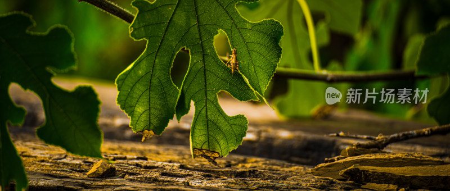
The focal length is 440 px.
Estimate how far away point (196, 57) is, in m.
0.308
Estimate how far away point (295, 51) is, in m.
0.618
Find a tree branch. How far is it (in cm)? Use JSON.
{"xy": [346, 76], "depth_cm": 44.3}
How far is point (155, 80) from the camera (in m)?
0.308
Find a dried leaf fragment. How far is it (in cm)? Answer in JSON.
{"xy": [102, 169], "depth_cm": 31.1}
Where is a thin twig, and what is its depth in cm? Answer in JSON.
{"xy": [352, 136], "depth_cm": 33.6}
